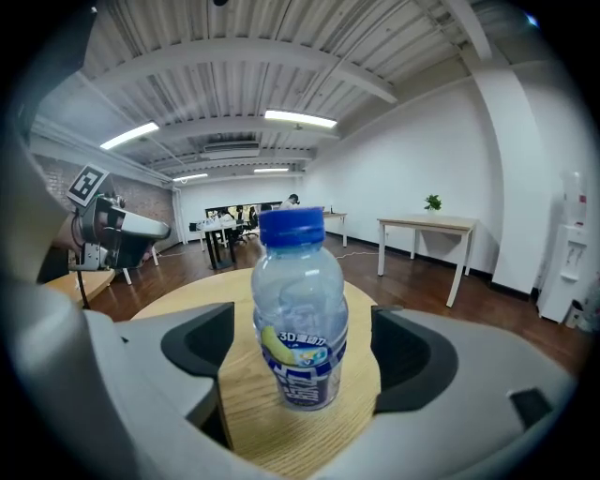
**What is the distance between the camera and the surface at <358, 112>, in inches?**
about 86.5 in

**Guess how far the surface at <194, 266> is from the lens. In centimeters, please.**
about 244.3 cm

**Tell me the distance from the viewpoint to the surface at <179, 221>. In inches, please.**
about 179.3 in

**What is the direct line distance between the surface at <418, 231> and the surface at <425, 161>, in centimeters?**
about 107.6 cm

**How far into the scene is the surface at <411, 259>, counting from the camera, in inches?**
about 79.4 in

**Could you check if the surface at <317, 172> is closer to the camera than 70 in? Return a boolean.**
false

